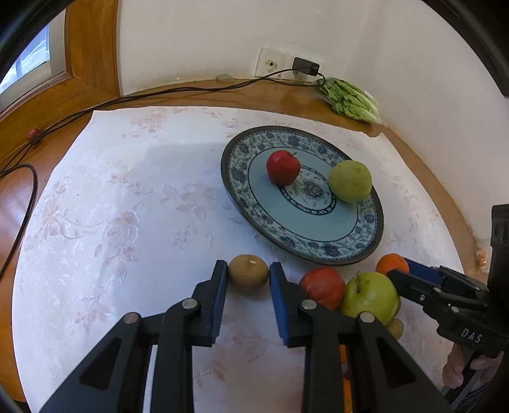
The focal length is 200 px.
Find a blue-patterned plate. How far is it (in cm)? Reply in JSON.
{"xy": [301, 217], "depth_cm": 16.6}
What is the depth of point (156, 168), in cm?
16.9
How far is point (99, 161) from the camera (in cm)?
16.1
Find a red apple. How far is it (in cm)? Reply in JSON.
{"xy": [283, 166], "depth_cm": 16.2}
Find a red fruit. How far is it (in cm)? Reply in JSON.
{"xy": [324, 286], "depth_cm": 10.9}
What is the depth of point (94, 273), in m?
0.10
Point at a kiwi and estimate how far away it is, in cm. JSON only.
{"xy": [248, 271], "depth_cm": 11.2}
